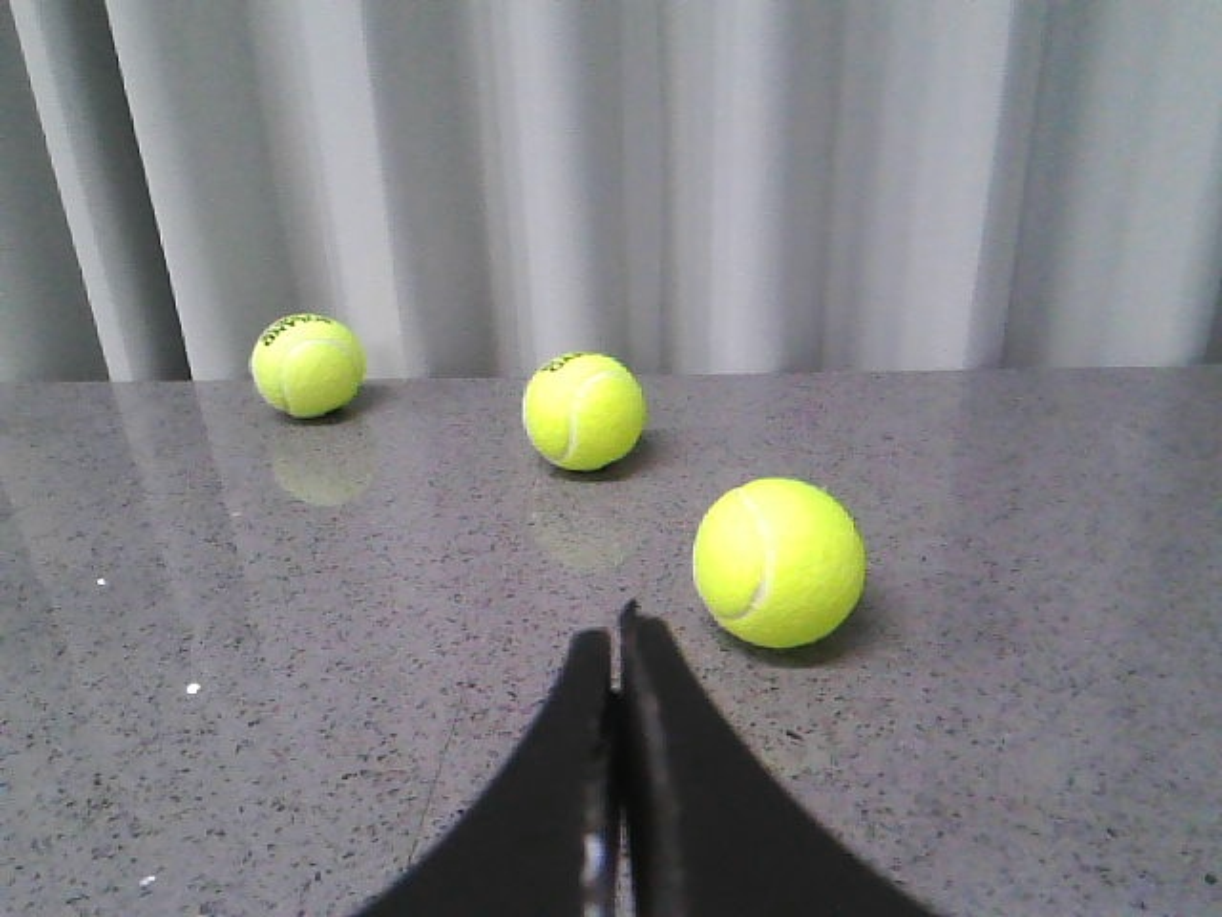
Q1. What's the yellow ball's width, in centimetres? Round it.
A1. about 7 centimetres

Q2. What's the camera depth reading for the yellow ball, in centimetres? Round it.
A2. about 35 centimetres

